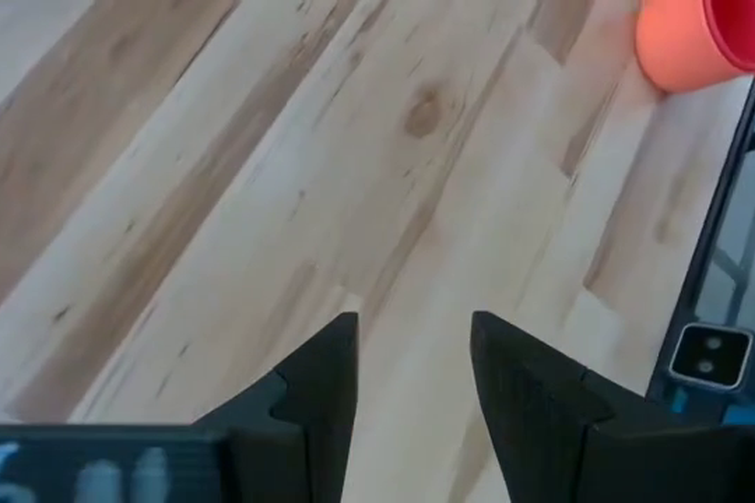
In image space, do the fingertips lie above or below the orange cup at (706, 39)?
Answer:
below
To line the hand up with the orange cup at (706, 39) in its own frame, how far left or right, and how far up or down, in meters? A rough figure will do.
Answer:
0.21 to the right and 0.09 up
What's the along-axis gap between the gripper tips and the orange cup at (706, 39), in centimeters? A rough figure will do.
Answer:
23
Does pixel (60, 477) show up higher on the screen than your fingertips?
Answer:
no
